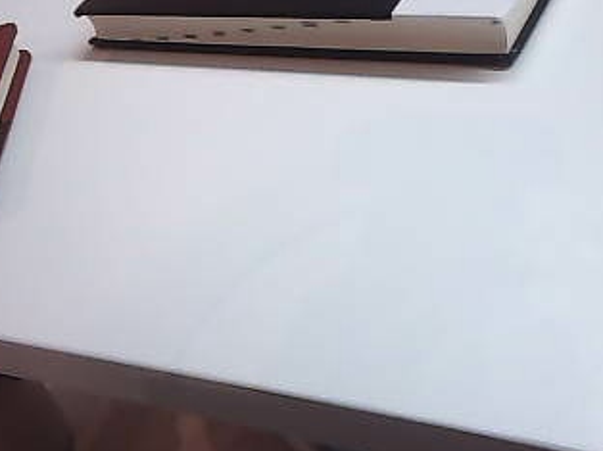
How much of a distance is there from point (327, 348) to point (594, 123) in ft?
0.419

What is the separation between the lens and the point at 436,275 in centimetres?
28.0

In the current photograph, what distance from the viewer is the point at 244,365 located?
278mm

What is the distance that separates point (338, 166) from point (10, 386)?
952mm

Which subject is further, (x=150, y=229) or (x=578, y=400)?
(x=150, y=229)

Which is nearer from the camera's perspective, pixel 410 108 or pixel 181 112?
pixel 410 108

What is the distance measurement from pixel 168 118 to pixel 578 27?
186 millimetres

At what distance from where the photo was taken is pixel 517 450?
0.765 feet

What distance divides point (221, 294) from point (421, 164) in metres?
0.087

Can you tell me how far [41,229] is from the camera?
14.43 inches

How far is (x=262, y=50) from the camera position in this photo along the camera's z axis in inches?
16.54

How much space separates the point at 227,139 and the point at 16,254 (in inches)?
3.77

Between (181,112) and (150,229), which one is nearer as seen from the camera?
(150,229)

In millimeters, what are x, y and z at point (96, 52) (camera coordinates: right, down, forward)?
(-110, -93, 472)

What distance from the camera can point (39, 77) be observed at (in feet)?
1.546

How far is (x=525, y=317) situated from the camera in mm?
257

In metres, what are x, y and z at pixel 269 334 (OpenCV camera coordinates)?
(-0.010, 0.035, 0.284)

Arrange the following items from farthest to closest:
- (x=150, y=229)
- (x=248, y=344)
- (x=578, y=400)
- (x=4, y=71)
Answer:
1. (x=4, y=71)
2. (x=150, y=229)
3. (x=248, y=344)
4. (x=578, y=400)

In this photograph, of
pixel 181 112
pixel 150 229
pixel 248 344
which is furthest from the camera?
pixel 181 112

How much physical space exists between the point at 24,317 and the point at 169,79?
0.486 ft

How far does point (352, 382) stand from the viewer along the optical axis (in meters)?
0.260

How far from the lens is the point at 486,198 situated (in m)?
0.298

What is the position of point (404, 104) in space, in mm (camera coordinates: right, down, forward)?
(42, -49, 353)
